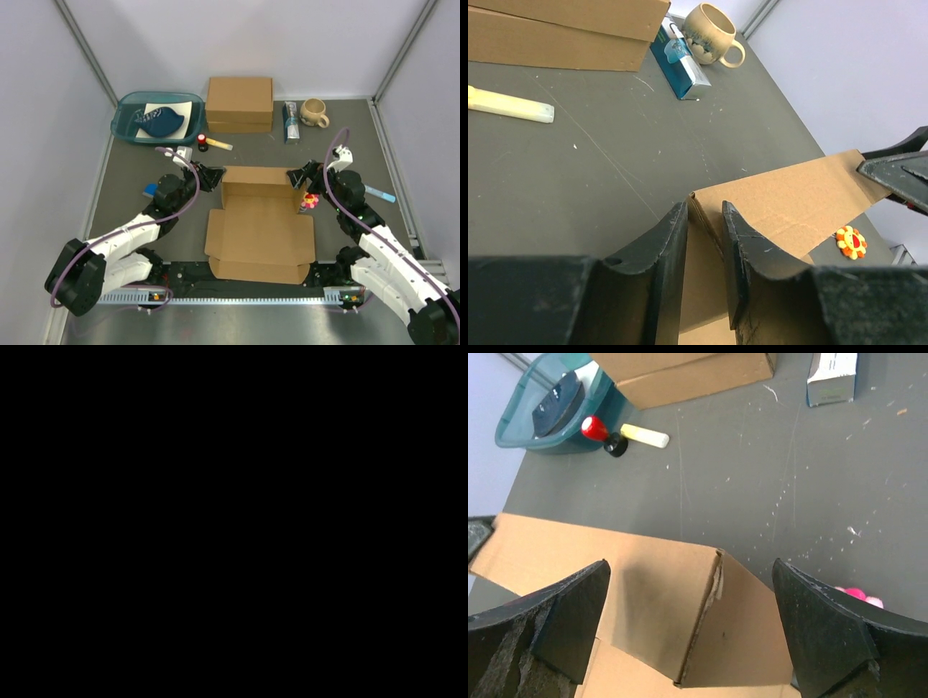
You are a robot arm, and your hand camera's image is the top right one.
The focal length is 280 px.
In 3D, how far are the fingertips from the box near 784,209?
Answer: 6.6 cm.
